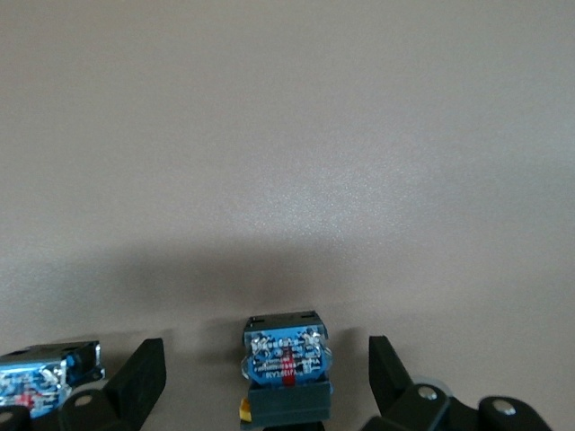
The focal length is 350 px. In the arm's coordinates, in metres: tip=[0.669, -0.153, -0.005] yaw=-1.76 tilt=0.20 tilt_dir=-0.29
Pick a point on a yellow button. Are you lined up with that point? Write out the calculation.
Yellow button: pixel (245, 410)
Where the gripper would land: (266, 343)
Offset right in the picture ~ -0.008 m
Offset up in the picture ~ -0.023 m
Picture right, in the arm's axes = (cos(yaw), sin(yaw)) = (cos(-1.76), sin(-1.76)) = (-0.188, -0.982)
Picture up, in the arm's axes = (-sin(yaw), cos(yaw)) = (0.982, -0.188)
Move = offset right * picture right + offset up * picture up = -0.008 * (-0.188, -0.982) + (-0.023) * (0.982, -0.188) = (-0.021, 0.012) m
Goal = tip + move = (0.669, -0.153) + (-0.021, 0.012) = (0.648, -0.141) m
Distance to move = sqrt((-0.021)**2 + 0.012**2) = 0.024 m
Lined up (within 0.02 m)? 0.024 >= 0.02, so no
